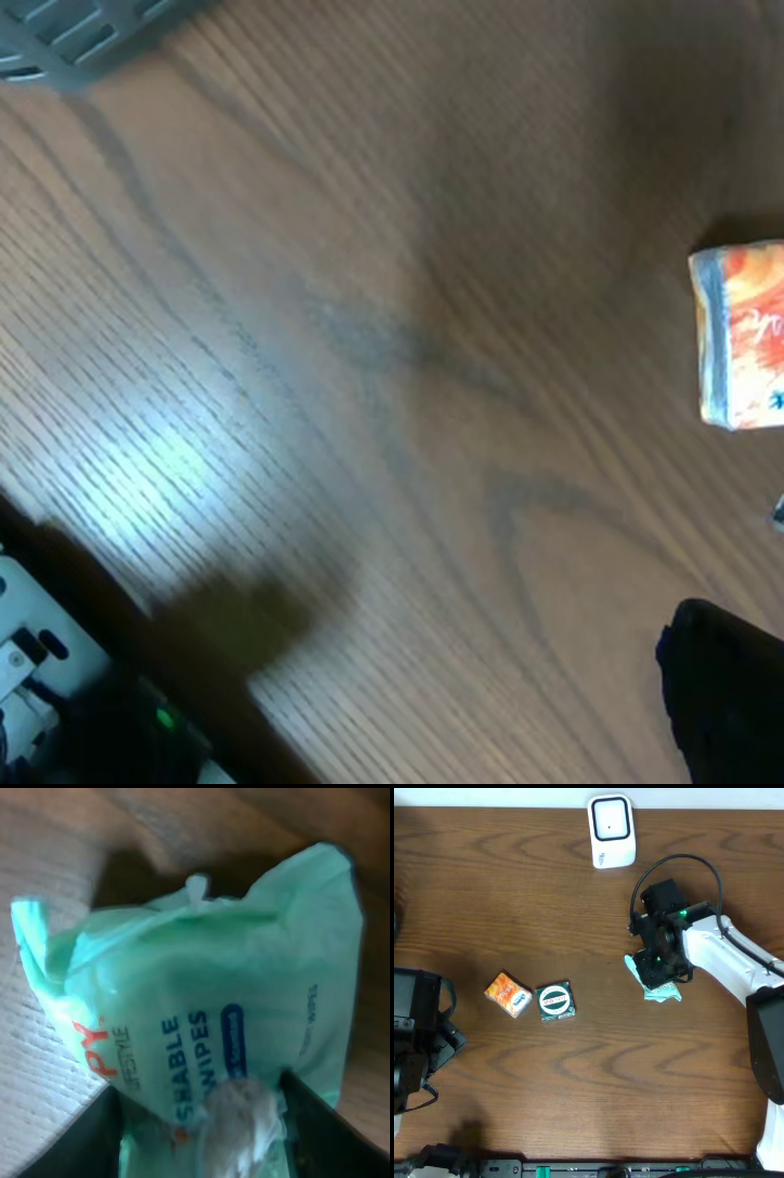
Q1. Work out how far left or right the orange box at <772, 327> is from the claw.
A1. Right by 17.8 cm.

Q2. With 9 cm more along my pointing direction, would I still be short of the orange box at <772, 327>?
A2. Yes.

